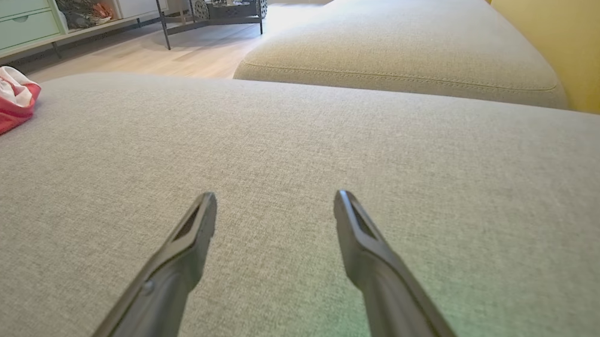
Is it more than 10 centimeters from the camera to the spot at (x=368, y=147)?
Answer: Yes
Is it more than 700 centimeters from the camera to the spot at (x=282, y=19)?
Answer: No
Is it more than 61 centimeters from the camera to the green low cabinet located at (x=6, y=14)?
Answer: Yes
